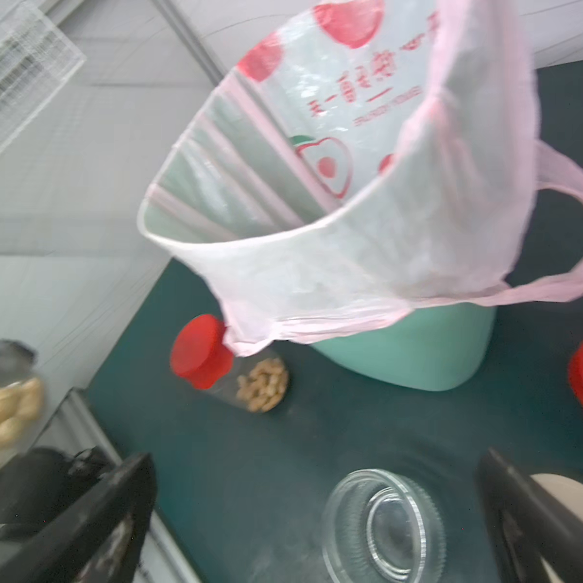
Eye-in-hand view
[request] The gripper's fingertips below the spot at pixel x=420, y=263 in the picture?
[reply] Yes.
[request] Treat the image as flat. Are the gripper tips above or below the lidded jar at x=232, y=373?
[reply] Below.
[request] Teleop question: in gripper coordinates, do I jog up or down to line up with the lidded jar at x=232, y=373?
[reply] Down.
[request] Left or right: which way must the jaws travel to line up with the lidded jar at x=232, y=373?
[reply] Left.
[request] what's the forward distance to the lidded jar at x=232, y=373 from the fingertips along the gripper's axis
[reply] Approximately 20.9 cm.
